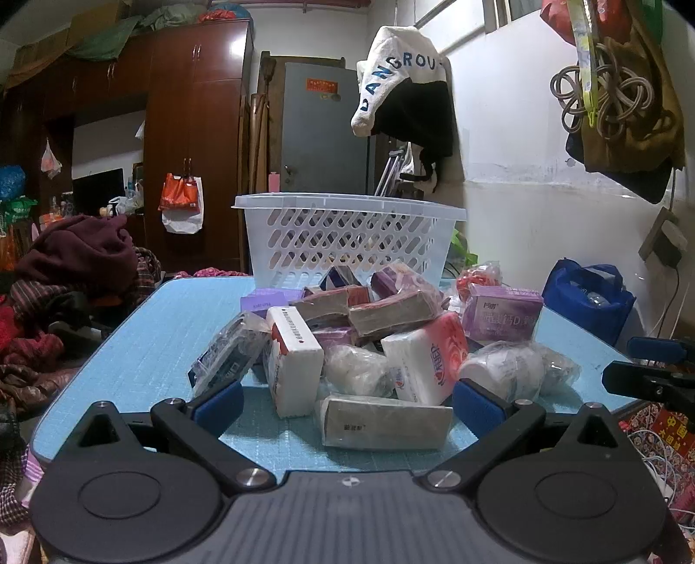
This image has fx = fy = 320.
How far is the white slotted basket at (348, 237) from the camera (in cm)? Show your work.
Physical span ≈ 24.9 cm
Opposite edges: (249, 241), (450, 241)
Span in the image = 450 - 249 = 201 px
Depth = focal length * physical span / span in the image = 320 * 24.9 / 201 = 39.6 cm
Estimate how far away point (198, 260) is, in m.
2.351
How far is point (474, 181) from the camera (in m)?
1.219
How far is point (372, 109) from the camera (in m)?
1.140
